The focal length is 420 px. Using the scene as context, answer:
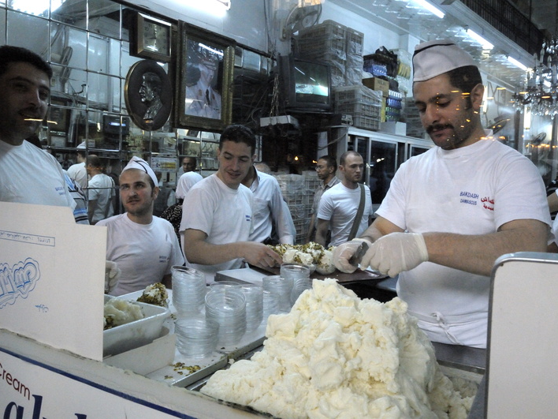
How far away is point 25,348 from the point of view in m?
0.95

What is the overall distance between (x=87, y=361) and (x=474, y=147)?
3.90 feet

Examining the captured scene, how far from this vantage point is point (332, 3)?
2072 mm

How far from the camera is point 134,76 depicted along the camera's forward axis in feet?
6.49

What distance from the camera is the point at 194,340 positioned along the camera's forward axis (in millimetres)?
1040

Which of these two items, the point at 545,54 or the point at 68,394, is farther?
the point at 545,54

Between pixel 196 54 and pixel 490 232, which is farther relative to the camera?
pixel 196 54

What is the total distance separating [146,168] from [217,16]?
825 millimetres

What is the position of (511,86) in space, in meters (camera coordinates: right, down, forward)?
(0.73, -0.39, 1.31)

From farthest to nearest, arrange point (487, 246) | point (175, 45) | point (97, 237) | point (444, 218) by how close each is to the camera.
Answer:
point (175, 45)
point (444, 218)
point (487, 246)
point (97, 237)

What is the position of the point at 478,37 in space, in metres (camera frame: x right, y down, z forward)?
(0.64, -0.56, 1.35)

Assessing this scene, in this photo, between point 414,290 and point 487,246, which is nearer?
point 487,246

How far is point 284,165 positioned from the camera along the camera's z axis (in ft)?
7.25

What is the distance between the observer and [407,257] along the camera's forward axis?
3.72 ft

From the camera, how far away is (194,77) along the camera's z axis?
2160mm

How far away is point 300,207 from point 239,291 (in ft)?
4.10

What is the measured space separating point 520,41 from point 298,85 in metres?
1.07

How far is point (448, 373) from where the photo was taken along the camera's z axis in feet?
3.14

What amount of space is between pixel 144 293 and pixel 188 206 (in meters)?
0.92

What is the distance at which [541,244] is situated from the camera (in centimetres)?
112

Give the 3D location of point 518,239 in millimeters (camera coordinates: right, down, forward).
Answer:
(631, 79, 1097)

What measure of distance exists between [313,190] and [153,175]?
2.71ft

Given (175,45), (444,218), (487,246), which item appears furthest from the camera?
(175,45)
